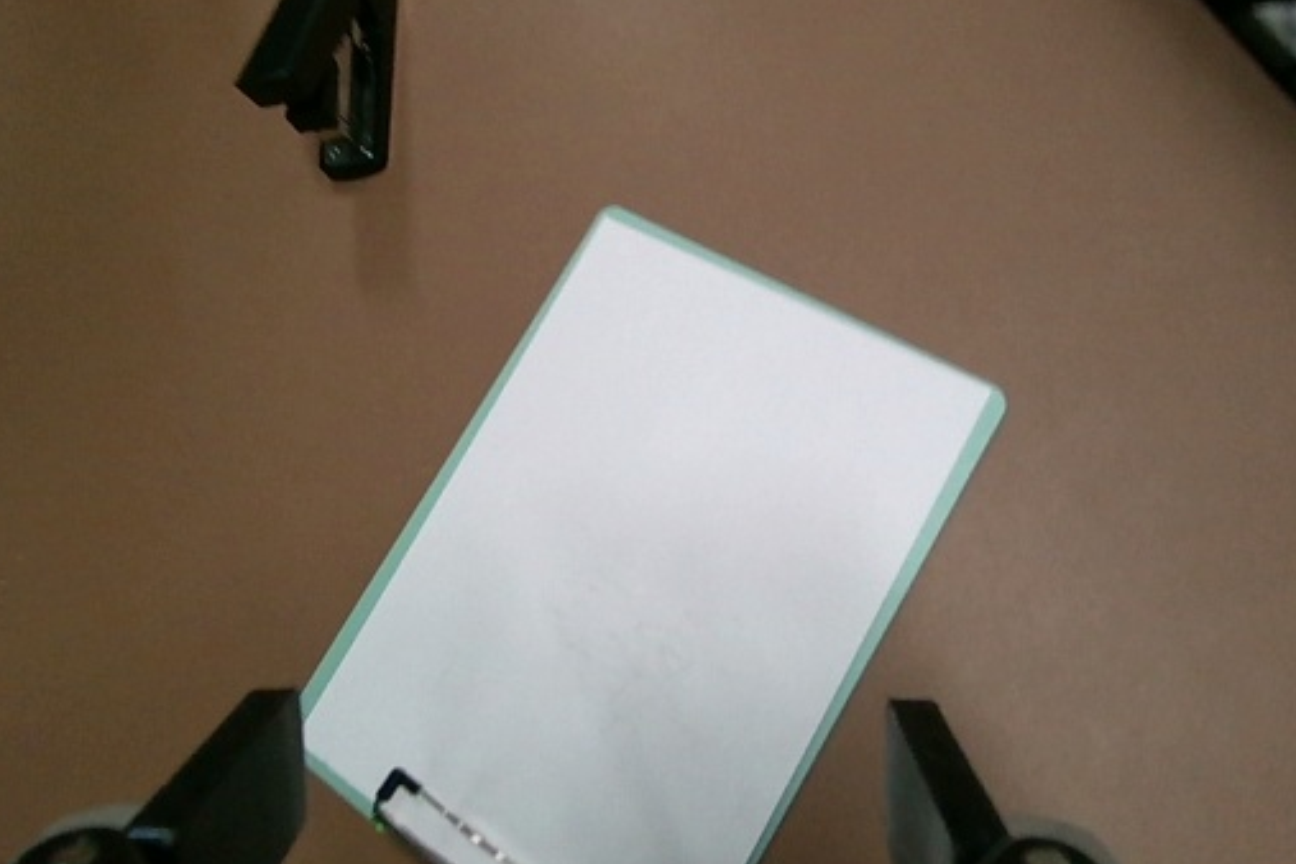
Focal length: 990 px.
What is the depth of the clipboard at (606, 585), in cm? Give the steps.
Physical size ≈ 21.9 cm
Edge pixels: (433, 489), (837, 714)
Size in pixels = √((837 - 433)² + (714 - 489)²) = 462 px
Depth = focal length · physical size / size in pixels = 990 · 21.9 / 462 = 46.9 cm
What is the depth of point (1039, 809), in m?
0.382
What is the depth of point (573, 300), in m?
0.502
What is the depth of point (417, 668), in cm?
46.4
